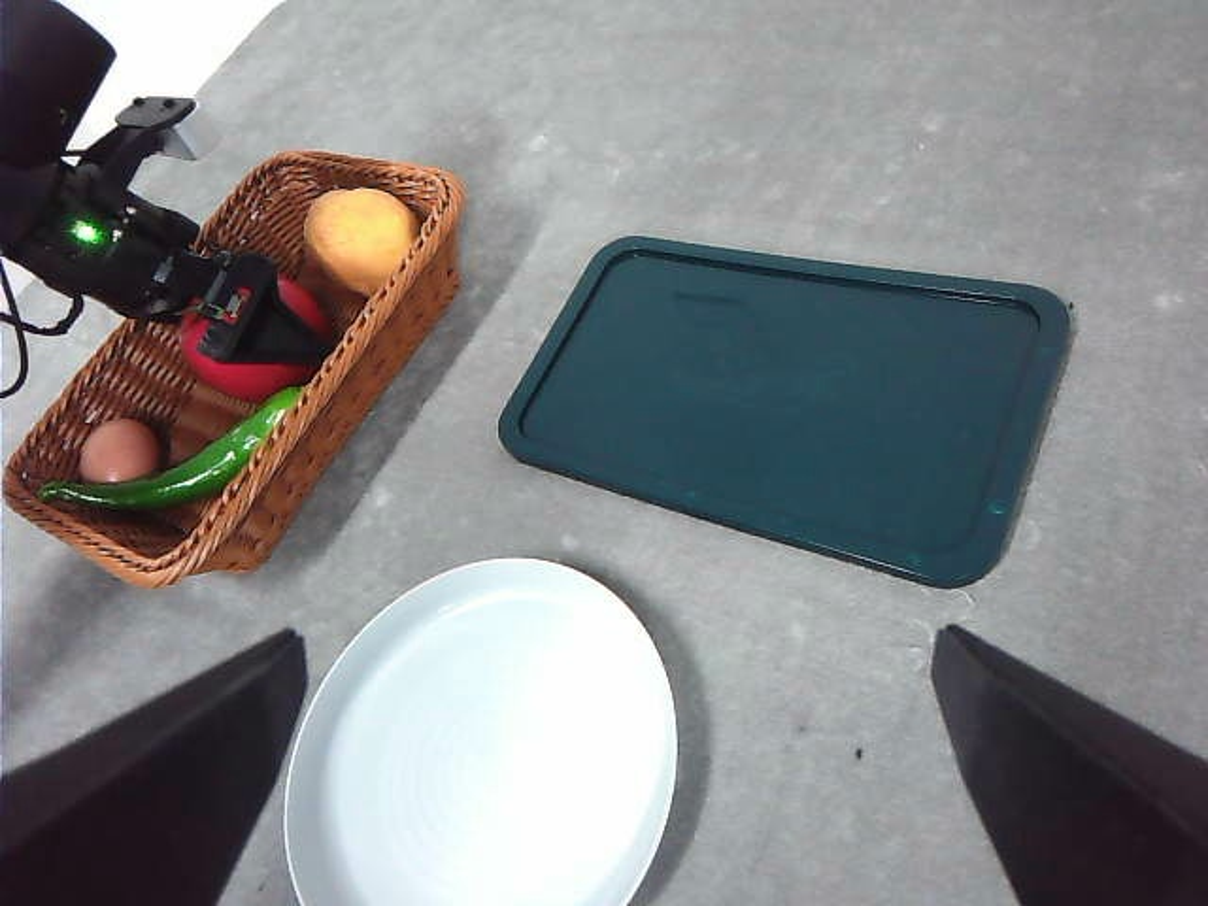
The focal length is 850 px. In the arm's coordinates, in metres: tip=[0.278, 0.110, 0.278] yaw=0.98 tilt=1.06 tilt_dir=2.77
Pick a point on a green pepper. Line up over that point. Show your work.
Green pepper: at (178, 472)
Going straight down, the gripper lands: below the image
Error right in the image ≈ -0.338 m
Error up in the image ≈ 0.235 m
Image right, in the arm's axes = (cos(yaw), sin(yaw)) = (cos(0.98), sin(0.98)) = (0.557, 0.830)
Image up, in the arm's axes = (-sin(yaw), cos(yaw)) = (-0.830, 0.557)
Move = error right · image right + error up · image up = -0.338 · (0.557, 0.830) + 0.235 · (-0.830, 0.557) = (-0.383, -0.150) m
Target = tip + move = (0.278, 0.110) + (-0.383, -0.150) = (-0.105, -0.040) m
Distance to move = √((-0.383)² + (-0.150)²) = 0.411 m
Already lined up (within 0.02 m)? 0.411 ≥ 0.02, so no
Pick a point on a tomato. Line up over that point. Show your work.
Tomato: at (229, 372)
Going straight down, the gripper lands: below the image
Error right in the image ≈ -0.302 m
Error up in the image ≈ 0.284 m
Image right, in the arm's axes = (cos(yaw), sin(yaw)) = (cos(0.98), sin(0.98)) = (0.557, 0.830)
Image up, in the arm's axes = (-sin(yaw), cos(yaw)) = (-0.830, 0.557)
Move = error right · image right + error up · image up = -0.302 · (0.557, 0.830) + 0.284 · (-0.830, 0.557) = (-0.404, -0.092) m
Target = tip + move = (0.278, 0.110) + (-0.404, -0.092) = (-0.126, 0.018) m
Distance to move = √((-0.404)² + (-0.092)²) = 0.414 m
Already lined up (within 0.02 m)? 0.414 ≥ 0.02, so no
